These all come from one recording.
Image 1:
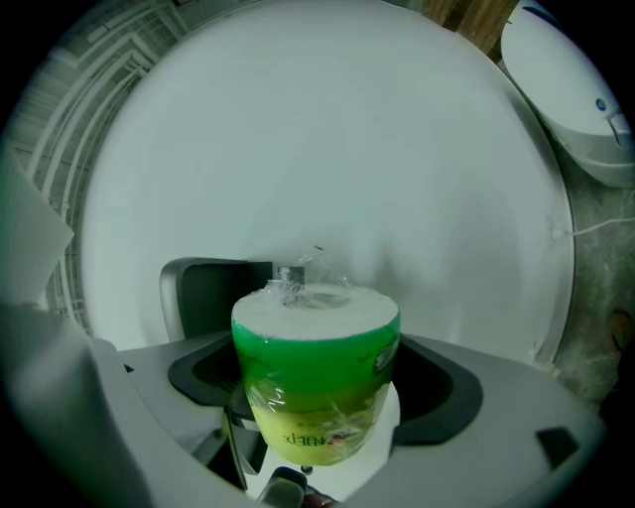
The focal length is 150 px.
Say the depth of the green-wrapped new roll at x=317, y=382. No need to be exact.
2 inches

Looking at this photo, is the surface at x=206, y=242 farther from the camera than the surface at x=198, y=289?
Yes

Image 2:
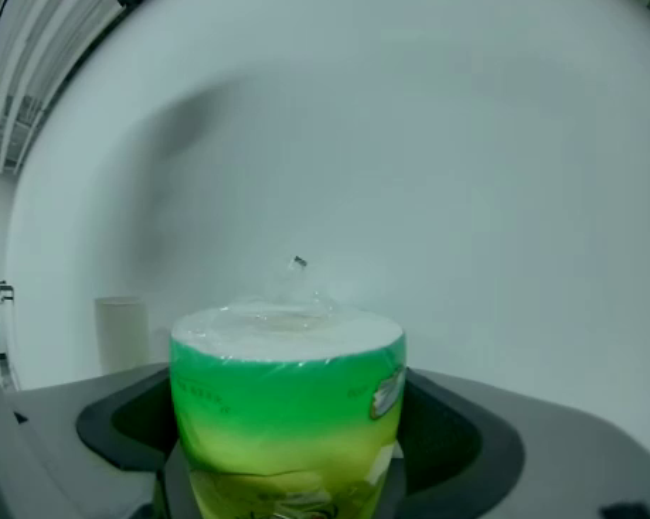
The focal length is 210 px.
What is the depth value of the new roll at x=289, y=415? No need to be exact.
2 inches

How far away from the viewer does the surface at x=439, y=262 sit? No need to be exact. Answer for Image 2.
5 inches

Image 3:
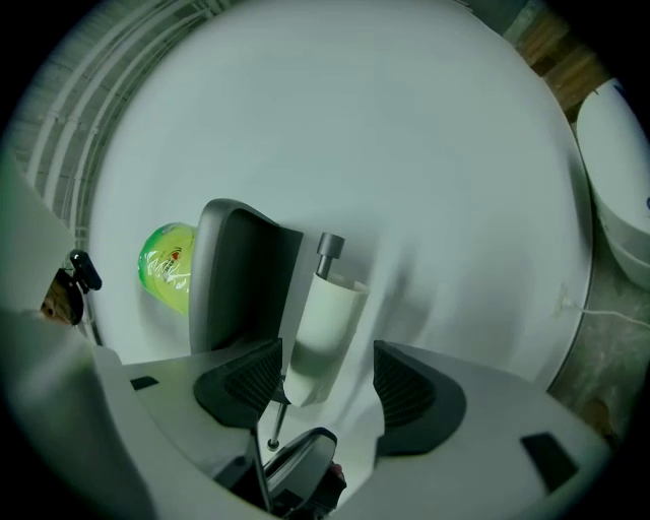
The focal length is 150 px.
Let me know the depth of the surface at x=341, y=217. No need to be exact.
7 inches

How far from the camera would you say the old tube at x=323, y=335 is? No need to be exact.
3 inches

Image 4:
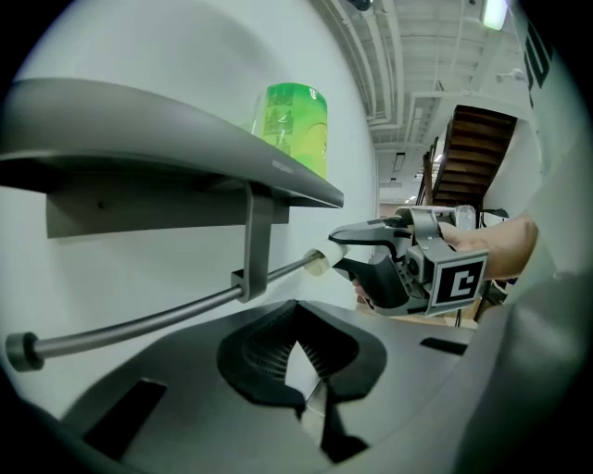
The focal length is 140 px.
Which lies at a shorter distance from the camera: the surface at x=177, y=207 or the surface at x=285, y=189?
The surface at x=285, y=189

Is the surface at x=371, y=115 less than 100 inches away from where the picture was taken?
Yes

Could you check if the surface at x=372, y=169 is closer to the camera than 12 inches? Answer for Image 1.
Yes

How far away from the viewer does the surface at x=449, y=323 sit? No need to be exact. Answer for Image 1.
6 inches

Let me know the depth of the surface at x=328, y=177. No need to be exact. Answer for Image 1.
6 inches

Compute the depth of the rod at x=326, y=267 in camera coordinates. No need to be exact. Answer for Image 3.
4 inches

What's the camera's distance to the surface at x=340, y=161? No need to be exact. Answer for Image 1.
6 inches

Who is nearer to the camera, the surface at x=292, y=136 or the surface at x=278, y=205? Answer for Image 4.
The surface at x=292, y=136

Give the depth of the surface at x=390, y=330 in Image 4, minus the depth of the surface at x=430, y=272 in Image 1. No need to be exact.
-4 inches

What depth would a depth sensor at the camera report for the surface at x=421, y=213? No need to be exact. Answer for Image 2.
5 inches

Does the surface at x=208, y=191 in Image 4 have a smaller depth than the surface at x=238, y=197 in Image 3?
Yes

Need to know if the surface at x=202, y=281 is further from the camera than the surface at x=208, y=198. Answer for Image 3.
No

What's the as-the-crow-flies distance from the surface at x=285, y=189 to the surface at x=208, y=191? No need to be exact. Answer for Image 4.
4 inches

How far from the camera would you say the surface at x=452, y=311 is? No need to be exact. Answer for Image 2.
5 inches

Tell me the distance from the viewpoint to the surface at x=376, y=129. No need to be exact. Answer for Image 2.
5 inches

